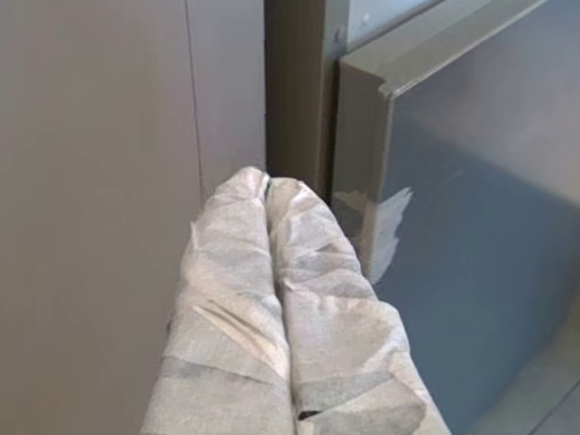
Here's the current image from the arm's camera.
pixel (462, 269) vs pixel (14, 403) farther: pixel (462, 269)
depth of pixel (123, 229): 20.0 inches
closest to lens, pixel (35, 215) or pixel (327, 149): pixel (35, 215)
pixel (276, 155) range from camera: 25.0 inches
